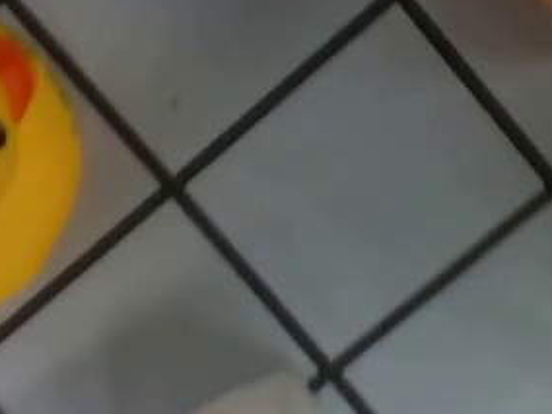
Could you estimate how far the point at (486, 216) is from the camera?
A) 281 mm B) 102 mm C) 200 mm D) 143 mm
C
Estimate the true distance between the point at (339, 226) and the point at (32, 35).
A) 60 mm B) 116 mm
A
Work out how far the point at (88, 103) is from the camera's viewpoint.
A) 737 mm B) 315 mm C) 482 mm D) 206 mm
D
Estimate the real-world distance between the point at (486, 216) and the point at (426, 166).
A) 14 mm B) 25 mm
A
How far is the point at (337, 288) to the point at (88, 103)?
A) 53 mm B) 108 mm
A
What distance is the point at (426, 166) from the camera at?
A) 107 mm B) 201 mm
B
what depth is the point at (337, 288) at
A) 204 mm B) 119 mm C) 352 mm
A
